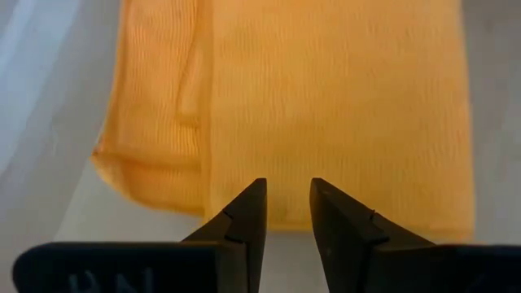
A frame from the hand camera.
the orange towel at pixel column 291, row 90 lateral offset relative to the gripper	right: 0.003 metres
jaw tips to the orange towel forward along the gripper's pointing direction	0.028 metres
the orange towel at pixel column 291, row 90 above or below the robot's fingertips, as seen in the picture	above
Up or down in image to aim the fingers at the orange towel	up
